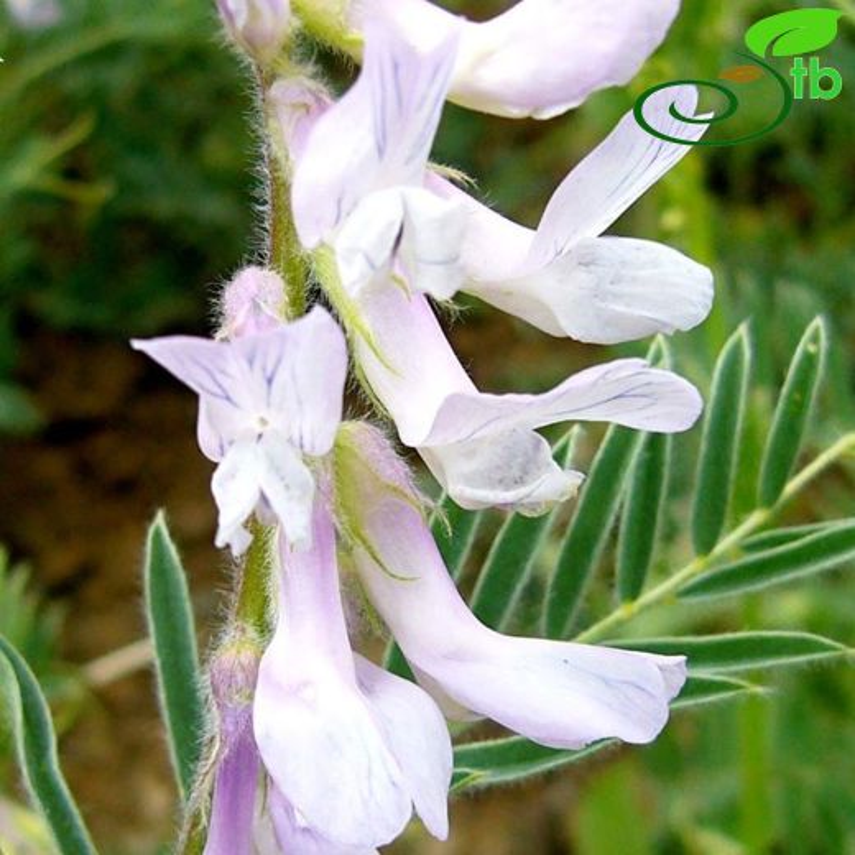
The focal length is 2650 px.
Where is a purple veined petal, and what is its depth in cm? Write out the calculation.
Pixel: (502, 660)
Edges: (347, 508), (650, 739)
Size in the image = √((650 − 347)² + (739 − 508)²) = 381 px
Physical size ≈ 1.8 cm
Depth = focal length × physical size ÷ size in the image = 2650 × 1.8 ÷ 381 = 12.5 cm
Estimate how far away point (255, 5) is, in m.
0.117
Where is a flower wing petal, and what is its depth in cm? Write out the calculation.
Pixel: (574, 402)
Edges: (433, 425), (696, 392)
Size in the image = √((696 − 433)² + (425 − 392)²) = 265 px
Physical size ≈ 1.2 cm
Depth = focal length × physical size ÷ size in the image = 2650 × 1.2 ÷ 265 = 12.0 cm
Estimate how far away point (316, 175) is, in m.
0.110
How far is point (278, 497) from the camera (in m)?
0.113
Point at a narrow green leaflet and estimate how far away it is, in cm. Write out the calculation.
Pixel: (175, 651)
Edges: (158, 513), (188, 793)
Size in the image = √((188 − 158)² + (793 − 513)²) = 282 px
Physical size ≈ 1.6 cm
Depth = focal length × physical size ÷ size in the image = 2650 × 1.6 ÷ 282 = 15.0 cm
